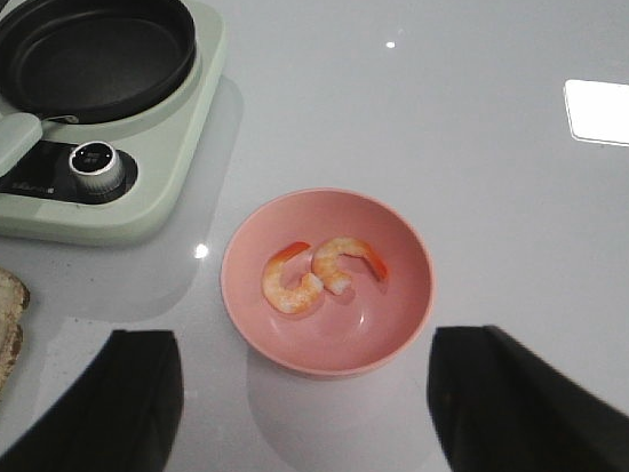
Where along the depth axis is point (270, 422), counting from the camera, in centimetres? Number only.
36.4

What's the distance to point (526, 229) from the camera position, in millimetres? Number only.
454

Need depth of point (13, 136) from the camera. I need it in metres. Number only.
0.360

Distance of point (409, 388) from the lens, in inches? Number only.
14.9

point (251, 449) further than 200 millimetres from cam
Yep

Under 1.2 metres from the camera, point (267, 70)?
Yep

